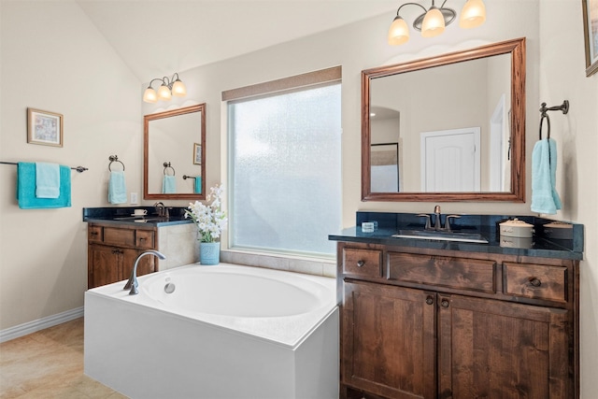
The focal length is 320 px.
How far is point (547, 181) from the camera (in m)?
1.45
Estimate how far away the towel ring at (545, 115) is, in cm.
142.5
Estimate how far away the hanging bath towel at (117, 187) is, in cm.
320.0
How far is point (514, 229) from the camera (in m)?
1.58
